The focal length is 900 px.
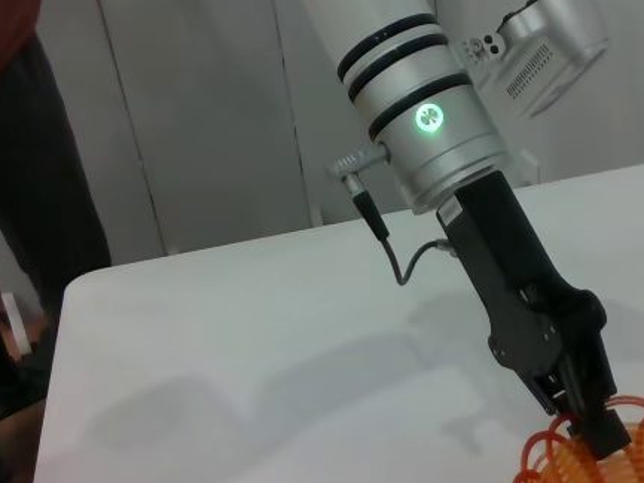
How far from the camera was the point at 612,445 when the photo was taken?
41.8 centimetres

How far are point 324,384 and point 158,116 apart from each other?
1.562 meters

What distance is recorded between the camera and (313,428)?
0.548 m

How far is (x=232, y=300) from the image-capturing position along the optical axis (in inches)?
27.72

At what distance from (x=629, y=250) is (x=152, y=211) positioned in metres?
1.594

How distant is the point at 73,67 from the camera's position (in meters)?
1.989

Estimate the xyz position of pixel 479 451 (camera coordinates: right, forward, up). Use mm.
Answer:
(91, 513, -121)

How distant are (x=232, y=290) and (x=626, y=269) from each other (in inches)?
12.09

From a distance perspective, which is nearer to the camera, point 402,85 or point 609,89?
point 402,85

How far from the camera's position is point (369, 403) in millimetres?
565

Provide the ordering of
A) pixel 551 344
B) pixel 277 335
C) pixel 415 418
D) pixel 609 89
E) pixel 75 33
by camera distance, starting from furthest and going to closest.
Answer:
pixel 75 33
pixel 609 89
pixel 277 335
pixel 415 418
pixel 551 344

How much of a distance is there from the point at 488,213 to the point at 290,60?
1.663 m

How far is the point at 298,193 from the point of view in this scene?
218.9 centimetres

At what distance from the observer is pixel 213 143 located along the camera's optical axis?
2.101 m

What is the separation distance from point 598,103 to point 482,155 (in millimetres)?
833

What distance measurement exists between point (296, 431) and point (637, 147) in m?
0.714

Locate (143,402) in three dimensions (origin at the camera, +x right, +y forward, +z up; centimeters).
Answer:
(-11.6, 59.6, -10.5)

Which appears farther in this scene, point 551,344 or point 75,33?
point 75,33

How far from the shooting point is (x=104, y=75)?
6.571 ft

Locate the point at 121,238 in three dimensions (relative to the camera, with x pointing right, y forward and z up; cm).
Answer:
(-47.8, 219.8, 0.7)

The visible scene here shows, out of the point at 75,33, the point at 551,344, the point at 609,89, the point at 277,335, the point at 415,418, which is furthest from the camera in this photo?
the point at 75,33

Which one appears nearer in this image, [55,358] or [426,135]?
[426,135]

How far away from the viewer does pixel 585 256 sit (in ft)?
2.311
